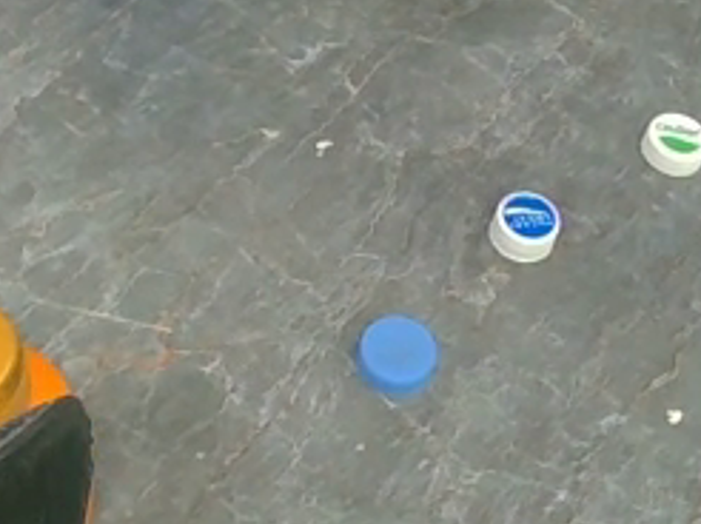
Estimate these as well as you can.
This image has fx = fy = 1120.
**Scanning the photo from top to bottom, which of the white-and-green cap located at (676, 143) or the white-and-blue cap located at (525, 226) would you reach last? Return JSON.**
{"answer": "the white-and-blue cap"}

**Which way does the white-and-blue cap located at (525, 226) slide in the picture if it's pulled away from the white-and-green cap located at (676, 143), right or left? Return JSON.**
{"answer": "left"}

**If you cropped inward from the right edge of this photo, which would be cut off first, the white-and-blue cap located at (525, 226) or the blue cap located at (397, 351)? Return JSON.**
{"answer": "the white-and-blue cap"}

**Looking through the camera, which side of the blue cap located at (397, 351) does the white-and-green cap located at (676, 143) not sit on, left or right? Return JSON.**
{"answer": "left"}

